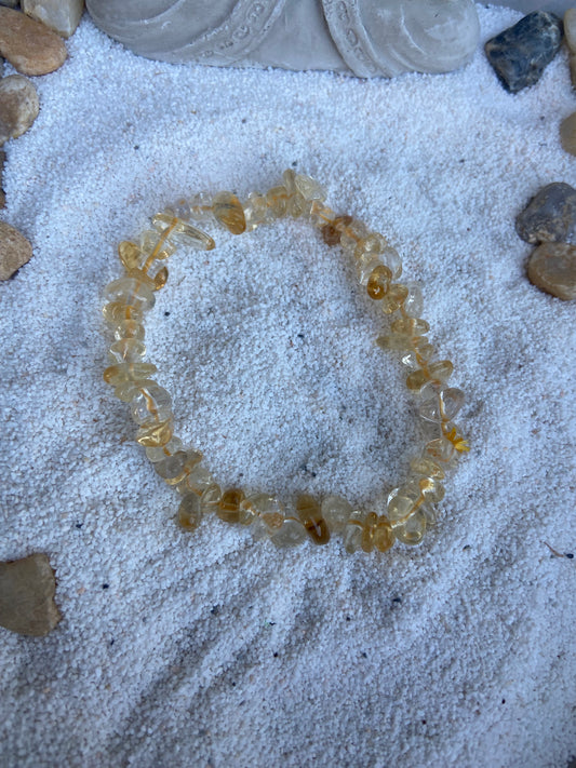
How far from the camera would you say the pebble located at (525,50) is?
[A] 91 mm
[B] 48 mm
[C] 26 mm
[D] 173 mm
[D]

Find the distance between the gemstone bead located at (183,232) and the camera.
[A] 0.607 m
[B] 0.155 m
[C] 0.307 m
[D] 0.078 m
[B]

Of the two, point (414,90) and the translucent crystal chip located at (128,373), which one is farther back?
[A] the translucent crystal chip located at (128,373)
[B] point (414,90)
[B]

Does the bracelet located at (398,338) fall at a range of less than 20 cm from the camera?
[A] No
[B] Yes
[B]

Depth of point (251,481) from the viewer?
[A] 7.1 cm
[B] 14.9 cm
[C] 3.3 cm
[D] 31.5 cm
[B]

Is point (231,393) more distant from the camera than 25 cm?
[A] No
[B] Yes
[A]

